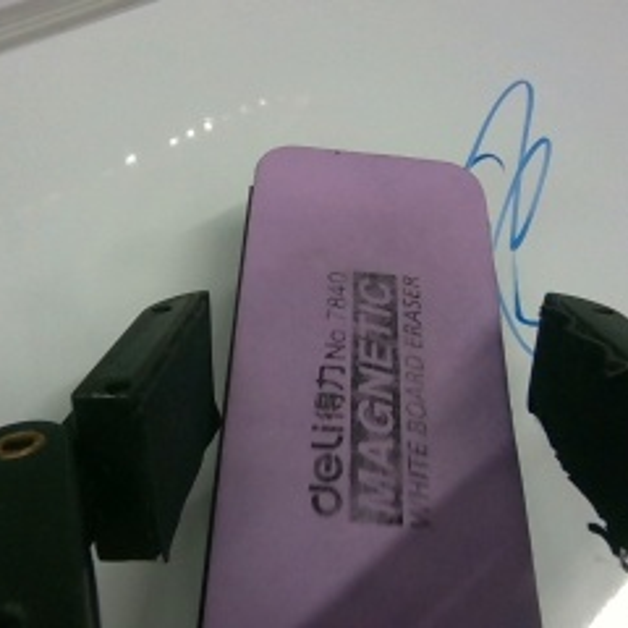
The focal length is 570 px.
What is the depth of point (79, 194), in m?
0.15
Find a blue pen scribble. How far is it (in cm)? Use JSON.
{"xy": [532, 153], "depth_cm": 17.3}
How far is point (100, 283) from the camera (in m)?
0.14
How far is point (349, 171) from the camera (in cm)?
10.9
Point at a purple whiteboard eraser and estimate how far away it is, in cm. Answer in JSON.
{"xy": [370, 535], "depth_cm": 7.7}
